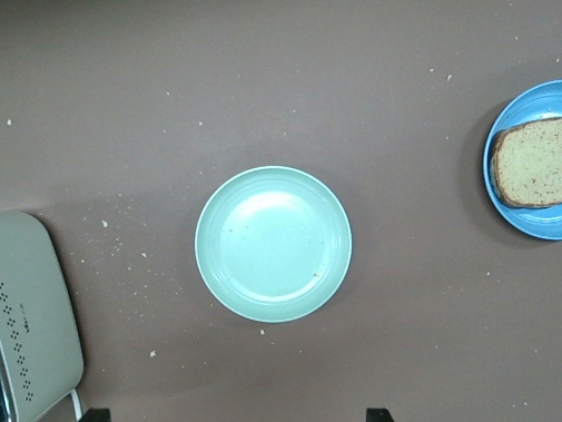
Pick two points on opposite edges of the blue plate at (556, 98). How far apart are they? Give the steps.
Actual size ≈ 19.7 cm
Edge pixels: (551, 81), (551, 238)
Apparent size = 238 − 81 = 157 px
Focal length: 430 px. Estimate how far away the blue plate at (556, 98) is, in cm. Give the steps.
Distance = focal length × actual size / apparent size = 430 × 19.7 / 157 = 54.0 cm
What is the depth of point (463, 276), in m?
0.57
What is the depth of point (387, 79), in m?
0.55
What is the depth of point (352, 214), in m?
0.56
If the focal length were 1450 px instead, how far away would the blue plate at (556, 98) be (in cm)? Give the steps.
Distance = focal length × actual size / apparent size = 1450 × 19.7 / 157 = 181.9 cm
